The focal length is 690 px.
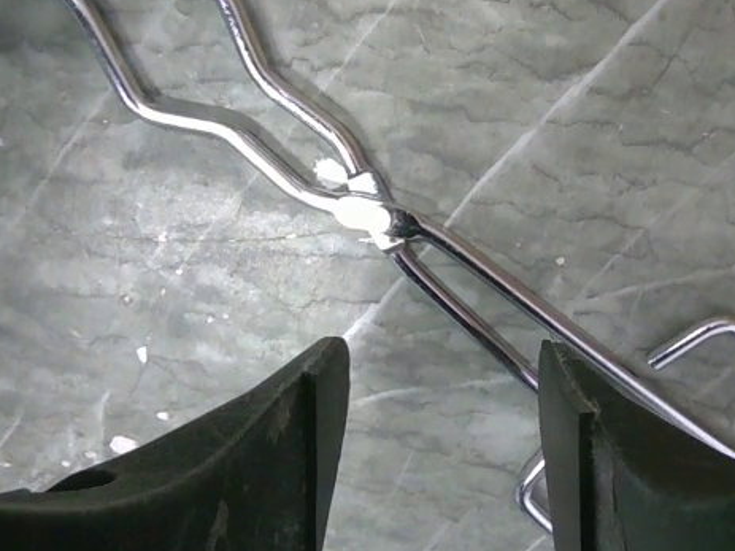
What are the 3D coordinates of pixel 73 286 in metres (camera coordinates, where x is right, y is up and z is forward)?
(-0.070, -0.003, 0.178)

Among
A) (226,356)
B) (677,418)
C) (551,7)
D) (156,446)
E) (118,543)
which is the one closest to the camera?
(118,543)

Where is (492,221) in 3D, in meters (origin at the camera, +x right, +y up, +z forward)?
(0.029, 0.012, 0.153)

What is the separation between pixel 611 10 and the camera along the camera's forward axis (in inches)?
5.26

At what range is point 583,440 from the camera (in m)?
0.09

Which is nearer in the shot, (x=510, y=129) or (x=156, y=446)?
(x=156, y=446)

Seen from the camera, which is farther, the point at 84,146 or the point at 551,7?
the point at 84,146

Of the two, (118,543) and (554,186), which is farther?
(554,186)

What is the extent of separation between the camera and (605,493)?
72 mm

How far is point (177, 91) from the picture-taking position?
0.513 feet

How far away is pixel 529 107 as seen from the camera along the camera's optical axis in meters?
0.14

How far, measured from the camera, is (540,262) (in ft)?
0.51

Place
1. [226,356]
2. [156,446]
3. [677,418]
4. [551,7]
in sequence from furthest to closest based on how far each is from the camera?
[226,356], [677,418], [551,7], [156,446]

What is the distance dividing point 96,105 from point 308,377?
0.277 ft

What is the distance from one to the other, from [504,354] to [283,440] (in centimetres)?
7.8

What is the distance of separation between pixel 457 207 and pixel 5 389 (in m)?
0.13

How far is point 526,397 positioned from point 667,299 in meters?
0.04

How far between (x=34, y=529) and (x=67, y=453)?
164 mm

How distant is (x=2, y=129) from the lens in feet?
0.55

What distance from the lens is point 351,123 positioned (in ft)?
0.50

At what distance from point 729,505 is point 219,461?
0.199 feet

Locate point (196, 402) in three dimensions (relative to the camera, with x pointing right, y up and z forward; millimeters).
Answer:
(-43, -32, 184)

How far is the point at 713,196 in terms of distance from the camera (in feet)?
0.47
